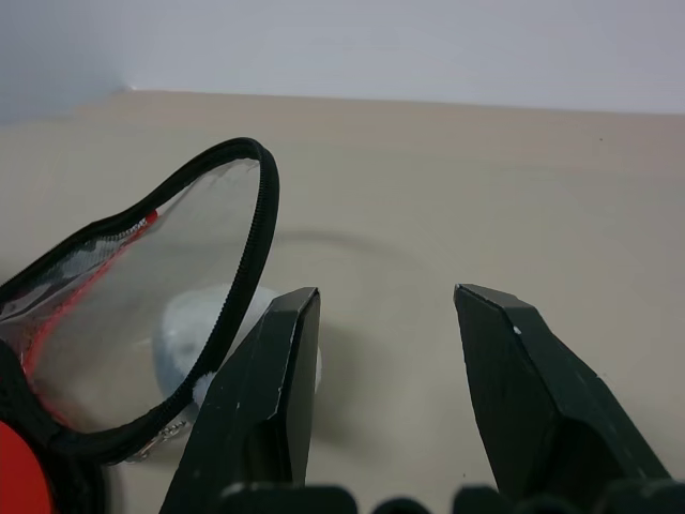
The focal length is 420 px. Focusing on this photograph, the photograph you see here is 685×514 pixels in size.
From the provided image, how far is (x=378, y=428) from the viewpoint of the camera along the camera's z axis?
167mm

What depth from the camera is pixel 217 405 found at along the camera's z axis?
6.1cm

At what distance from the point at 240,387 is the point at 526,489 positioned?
4.7 centimetres

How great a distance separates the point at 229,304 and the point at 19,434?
13.8cm

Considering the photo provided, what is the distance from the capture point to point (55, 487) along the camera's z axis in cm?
17.4

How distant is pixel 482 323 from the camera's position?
0.083 metres

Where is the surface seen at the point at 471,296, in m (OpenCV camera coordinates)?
(0.028, 0.008, 0.090)

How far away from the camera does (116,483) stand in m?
0.181

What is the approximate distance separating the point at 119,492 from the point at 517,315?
0.185 metres

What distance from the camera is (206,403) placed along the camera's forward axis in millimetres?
62

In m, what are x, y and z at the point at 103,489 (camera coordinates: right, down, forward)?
(-0.099, 0.099, 0.178)

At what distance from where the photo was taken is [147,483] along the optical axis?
0.593ft

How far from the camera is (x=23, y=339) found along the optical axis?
23.1 cm

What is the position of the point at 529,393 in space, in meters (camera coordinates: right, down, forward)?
(0.029, 0.021, 0.064)

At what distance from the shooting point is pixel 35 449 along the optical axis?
18.7cm

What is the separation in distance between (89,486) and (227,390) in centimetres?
16.3

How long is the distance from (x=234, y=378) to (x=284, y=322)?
1.3 centimetres
